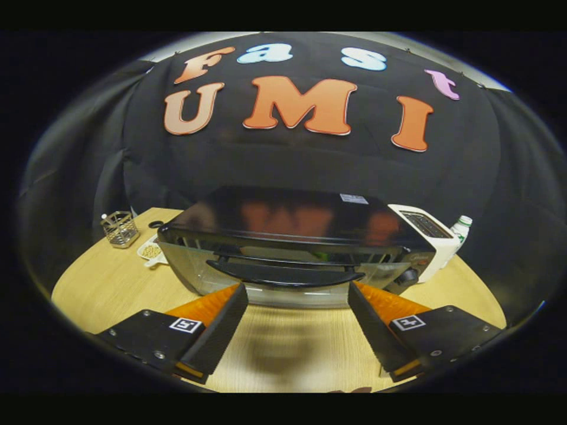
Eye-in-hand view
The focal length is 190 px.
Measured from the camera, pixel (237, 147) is 71.8 centimeters away.
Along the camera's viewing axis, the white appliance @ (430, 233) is 31.4 centimeters out.
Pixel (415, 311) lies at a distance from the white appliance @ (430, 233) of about 32.9 centimeters.
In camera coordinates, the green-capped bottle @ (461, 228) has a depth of 31.4 centimeters.
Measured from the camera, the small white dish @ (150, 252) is 43.3 centimeters away.
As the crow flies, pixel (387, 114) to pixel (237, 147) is 60.2 centimeters.
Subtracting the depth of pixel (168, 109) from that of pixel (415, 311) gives -60.4 centimeters.
